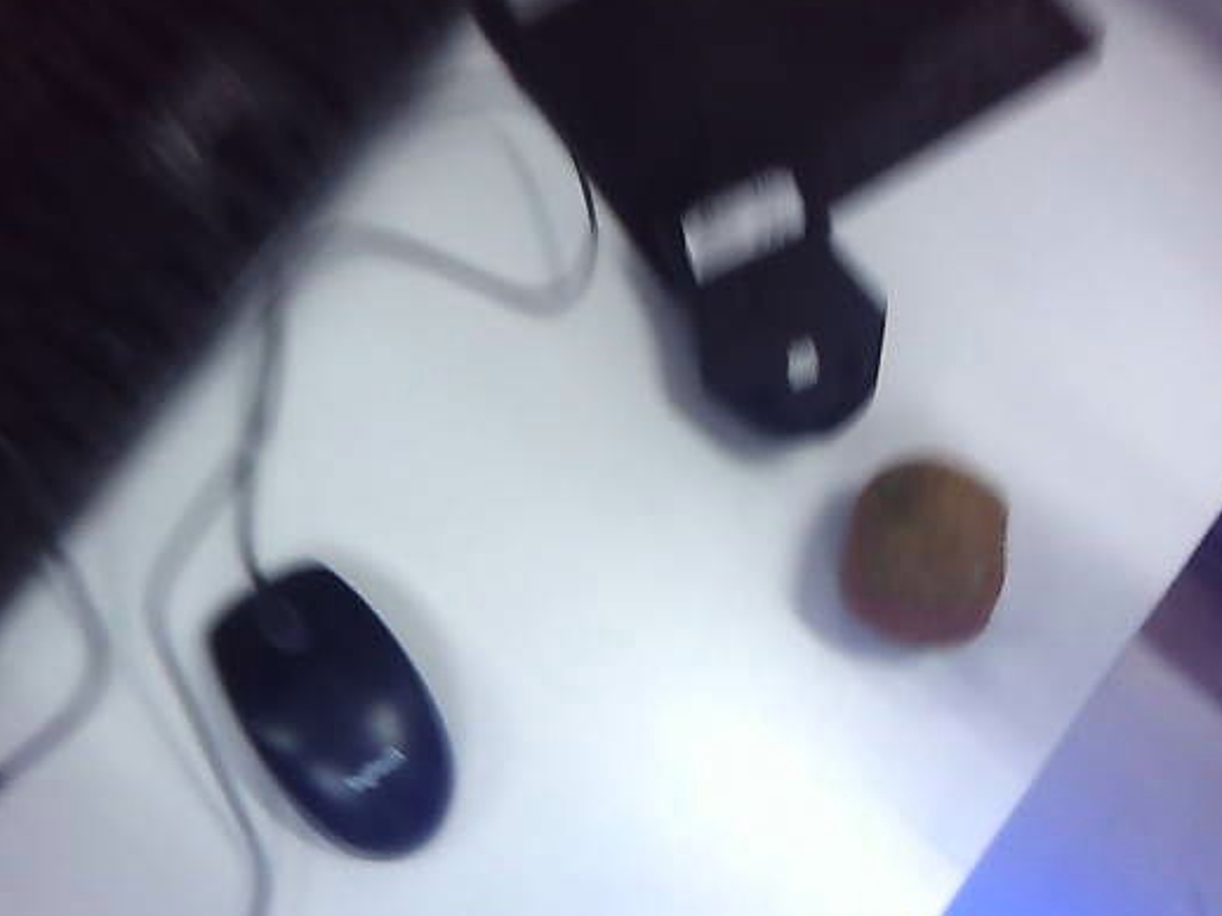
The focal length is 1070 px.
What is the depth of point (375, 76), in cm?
42.3
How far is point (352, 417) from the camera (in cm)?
42.6
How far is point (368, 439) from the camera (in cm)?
42.5
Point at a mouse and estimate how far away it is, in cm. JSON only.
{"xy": [330, 700], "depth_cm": 36.3}
